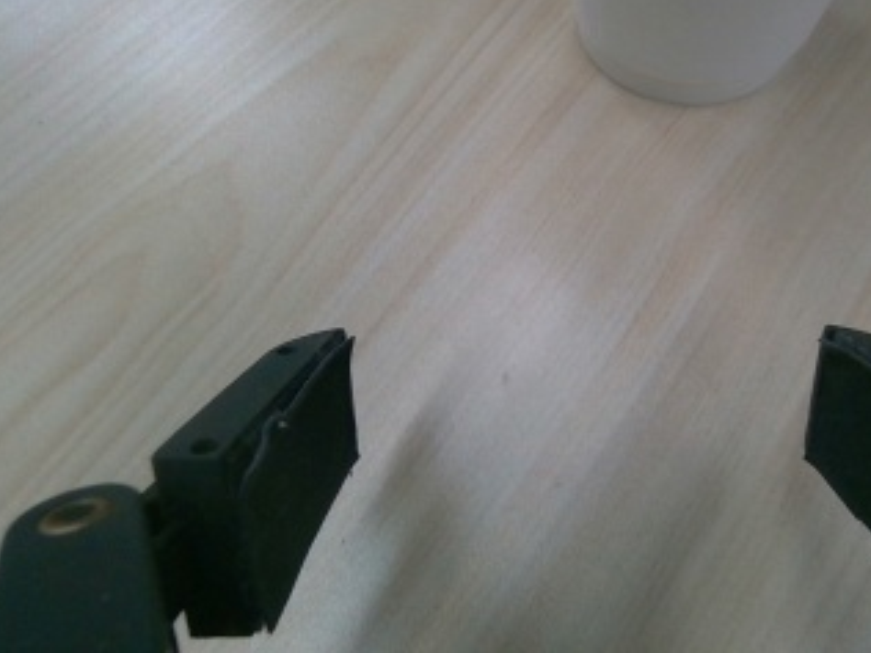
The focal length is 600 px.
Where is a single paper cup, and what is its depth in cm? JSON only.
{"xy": [701, 39], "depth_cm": 13.7}
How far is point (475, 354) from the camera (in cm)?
13.5
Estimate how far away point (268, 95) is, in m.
0.16
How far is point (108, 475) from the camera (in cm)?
12.7
